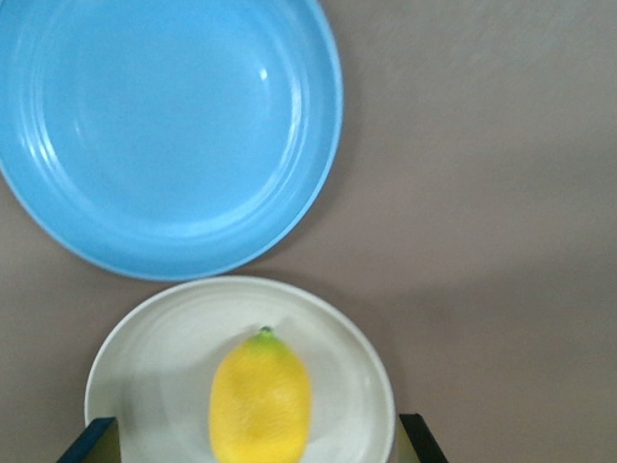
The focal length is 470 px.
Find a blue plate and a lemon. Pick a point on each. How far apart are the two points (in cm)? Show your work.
Blue plate: pixel (160, 105), depth ≈ 26.6 cm
Lemon: pixel (261, 405), depth ≈ 25.3 cm
Difference in the image plane ≈ 17.6 cm
Depth difference = 26.6 - 25.3 = 1.3 cm
Straight-line distance = √(difference in the image plane² + depth difference²) = √(17.6² + 1.3²) = 17.6 cm
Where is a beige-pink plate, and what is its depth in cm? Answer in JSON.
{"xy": [355, 360], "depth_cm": 29.0}
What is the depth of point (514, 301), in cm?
30.2
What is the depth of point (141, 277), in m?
0.27
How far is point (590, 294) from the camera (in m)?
0.30
